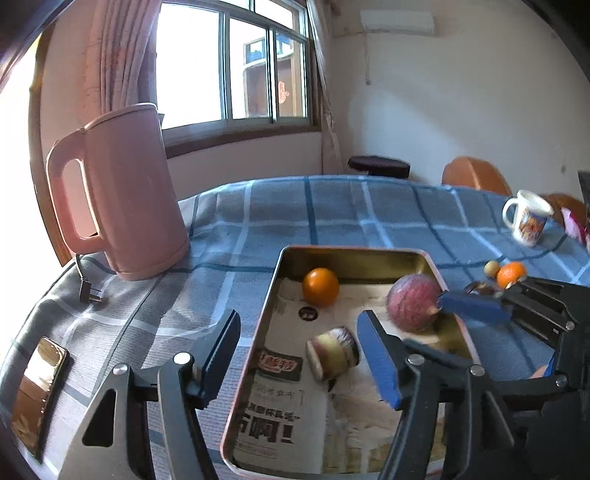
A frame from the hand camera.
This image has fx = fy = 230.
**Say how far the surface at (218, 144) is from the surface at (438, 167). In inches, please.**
86 in.

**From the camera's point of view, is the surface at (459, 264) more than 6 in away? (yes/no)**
Yes.

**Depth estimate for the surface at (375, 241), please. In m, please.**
0.31 m.

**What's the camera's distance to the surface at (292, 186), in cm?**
39 cm.

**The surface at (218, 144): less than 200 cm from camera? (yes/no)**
Yes.

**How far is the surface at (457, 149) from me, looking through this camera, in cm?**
177 cm.

